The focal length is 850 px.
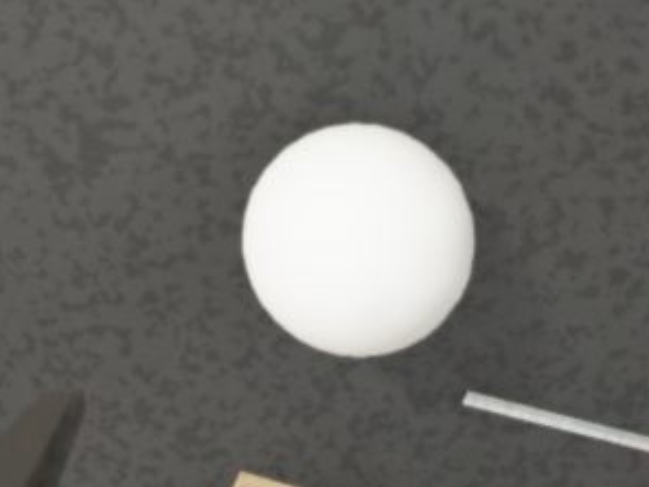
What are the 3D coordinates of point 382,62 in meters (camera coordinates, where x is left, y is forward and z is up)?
(-0.011, 0.166, 0.036)

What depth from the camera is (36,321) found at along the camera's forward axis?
196 mm

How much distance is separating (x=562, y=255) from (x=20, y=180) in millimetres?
118

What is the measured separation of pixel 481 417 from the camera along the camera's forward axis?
0.211m

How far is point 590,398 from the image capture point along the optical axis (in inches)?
8.19

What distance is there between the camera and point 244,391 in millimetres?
206

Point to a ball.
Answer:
[358, 240]

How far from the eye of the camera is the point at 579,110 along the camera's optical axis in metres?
0.172

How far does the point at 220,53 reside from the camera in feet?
0.540

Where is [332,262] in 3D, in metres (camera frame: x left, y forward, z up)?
(-0.001, 0.141, -0.003)

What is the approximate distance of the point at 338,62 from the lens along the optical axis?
6.54 inches

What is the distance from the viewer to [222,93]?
0.169m
